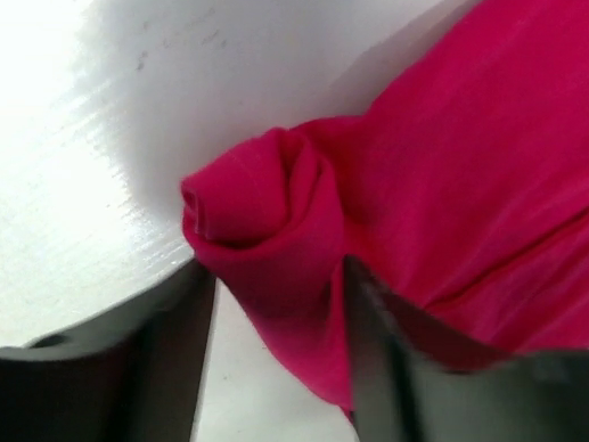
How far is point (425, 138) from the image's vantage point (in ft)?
0.485

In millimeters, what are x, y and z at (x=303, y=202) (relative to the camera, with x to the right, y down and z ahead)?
(3, -6, 132)

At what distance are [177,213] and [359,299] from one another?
7.5 cm

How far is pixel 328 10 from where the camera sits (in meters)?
0.124

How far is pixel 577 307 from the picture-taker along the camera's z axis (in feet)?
0.721

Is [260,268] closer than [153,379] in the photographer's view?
No

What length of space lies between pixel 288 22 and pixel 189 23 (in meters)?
0.027

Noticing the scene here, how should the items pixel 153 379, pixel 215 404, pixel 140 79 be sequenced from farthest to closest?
pixel 215 404
pixel 140 79
pixel 153 379

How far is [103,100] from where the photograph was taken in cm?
12.5

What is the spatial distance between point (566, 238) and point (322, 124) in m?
0.129

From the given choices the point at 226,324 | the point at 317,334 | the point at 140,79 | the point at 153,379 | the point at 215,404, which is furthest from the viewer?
the point at 215,404

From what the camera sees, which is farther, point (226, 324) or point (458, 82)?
point (226, 324)

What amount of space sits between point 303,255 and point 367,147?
42 mm

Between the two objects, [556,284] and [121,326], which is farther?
[556,284]

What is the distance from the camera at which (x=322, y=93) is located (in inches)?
5.43

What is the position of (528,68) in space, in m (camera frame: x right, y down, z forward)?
(0.077, -0.050, 0.143)

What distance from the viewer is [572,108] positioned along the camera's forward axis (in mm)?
157

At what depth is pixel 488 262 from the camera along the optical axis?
0.195m

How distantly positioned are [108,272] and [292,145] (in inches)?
3.21

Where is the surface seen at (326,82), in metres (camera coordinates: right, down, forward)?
(0.010, -0.043, 0.136)

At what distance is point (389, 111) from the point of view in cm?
14.0

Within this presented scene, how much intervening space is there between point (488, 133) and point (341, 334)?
3.46 inches

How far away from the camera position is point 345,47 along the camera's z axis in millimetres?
131
